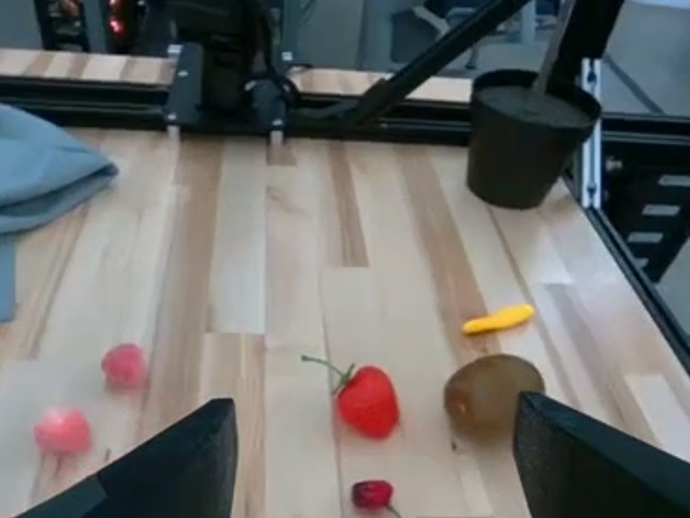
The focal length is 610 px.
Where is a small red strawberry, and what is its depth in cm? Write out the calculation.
Pixel: (367, 397)
Edges: (337, 401), (382, 372)
Size in pixels = sqrt((382 - 337)^2 + (401 - 372)^2) = 54 px
True size ≈ 3.4 cm
Distance = focal length * true size / size in pixels = 610 * 3.4 / 54 = 38.4 cm
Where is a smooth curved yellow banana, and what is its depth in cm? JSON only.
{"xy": [511, 316], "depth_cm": 47.4}
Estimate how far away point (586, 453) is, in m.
0.081
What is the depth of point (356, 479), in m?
0.370
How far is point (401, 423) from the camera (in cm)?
40.3
